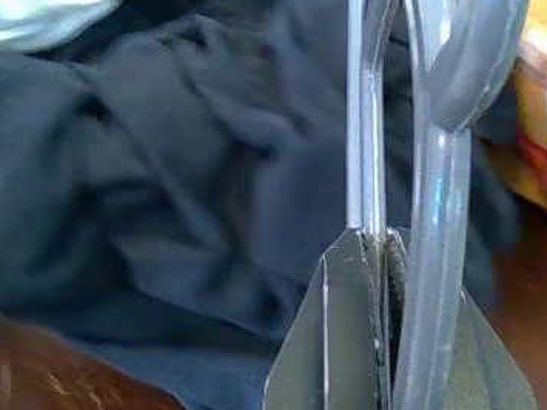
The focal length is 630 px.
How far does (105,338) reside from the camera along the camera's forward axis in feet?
0.851

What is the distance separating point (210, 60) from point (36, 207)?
9.3cm

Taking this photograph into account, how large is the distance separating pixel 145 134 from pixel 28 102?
0.162ft

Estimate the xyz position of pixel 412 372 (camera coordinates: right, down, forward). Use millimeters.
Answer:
(14, 17, 63)

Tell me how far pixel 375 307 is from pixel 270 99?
18.6 centimetres

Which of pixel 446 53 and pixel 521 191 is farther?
pixel 521 191

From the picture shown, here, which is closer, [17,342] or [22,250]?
[22,250]

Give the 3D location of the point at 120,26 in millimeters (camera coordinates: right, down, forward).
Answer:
(-88, -103, 364)

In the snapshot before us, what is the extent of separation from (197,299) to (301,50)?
0.388ft

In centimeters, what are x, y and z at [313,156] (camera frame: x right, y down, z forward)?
(1.5, -1.8, 23.5)

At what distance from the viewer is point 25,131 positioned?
0.240m

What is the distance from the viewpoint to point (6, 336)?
31.1cm

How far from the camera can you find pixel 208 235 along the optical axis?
0.239 metres

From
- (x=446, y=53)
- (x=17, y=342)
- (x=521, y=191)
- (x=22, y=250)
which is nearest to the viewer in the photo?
(x=446, y=53)

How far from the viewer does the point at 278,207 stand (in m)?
0.233

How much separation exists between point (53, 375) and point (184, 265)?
0.337 feet

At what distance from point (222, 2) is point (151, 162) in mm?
170

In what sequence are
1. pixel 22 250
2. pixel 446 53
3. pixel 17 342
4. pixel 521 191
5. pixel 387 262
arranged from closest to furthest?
pixel 446 53 < pixel 387 262 < pixel 22 250 < pixel 17 342 < pixel 521 191

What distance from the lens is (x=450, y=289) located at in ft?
0.197

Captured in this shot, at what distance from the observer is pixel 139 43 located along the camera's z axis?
0.284 meters

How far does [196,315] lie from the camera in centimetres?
25.0

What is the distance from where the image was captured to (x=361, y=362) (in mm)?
73
